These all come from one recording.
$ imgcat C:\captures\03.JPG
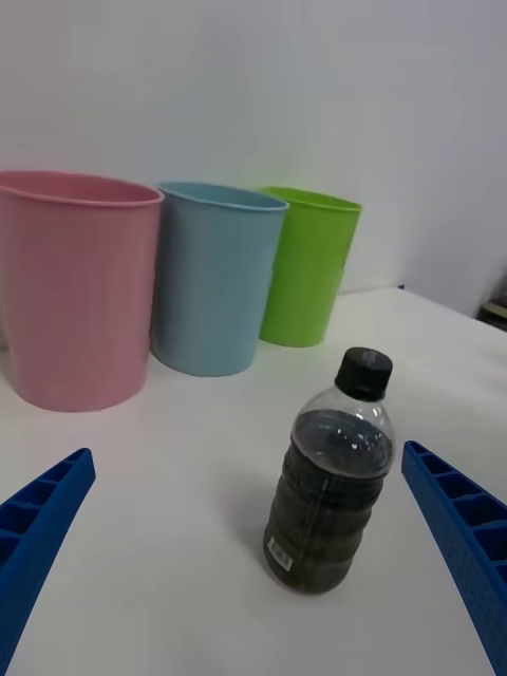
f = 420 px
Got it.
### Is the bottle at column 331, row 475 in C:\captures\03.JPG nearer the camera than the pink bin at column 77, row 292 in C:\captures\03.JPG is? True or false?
true

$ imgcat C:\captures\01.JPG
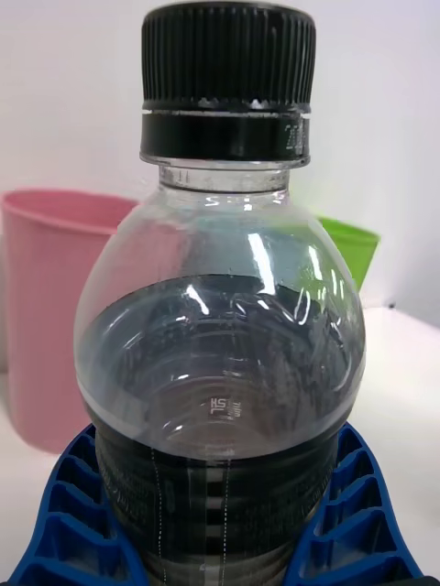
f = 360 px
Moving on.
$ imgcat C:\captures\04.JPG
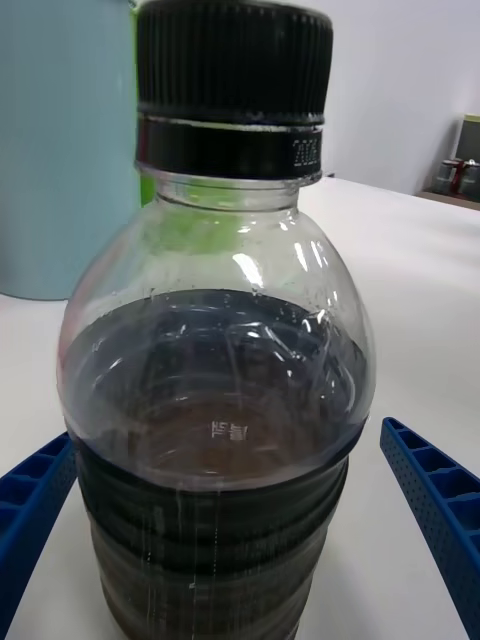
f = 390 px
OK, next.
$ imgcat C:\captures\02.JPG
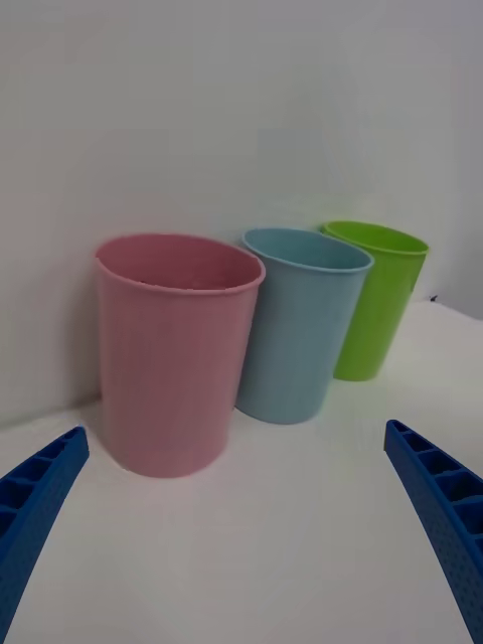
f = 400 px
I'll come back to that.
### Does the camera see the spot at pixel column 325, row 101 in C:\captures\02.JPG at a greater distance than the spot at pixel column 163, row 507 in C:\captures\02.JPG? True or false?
true

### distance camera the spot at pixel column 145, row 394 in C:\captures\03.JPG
49.6 centimetres

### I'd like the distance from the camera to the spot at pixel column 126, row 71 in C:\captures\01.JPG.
37.6 centimetres

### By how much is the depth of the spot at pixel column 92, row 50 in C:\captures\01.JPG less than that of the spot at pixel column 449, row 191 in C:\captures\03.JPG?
65.5 centimetres

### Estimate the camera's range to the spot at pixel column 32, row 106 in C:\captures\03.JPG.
43.4 centimetres

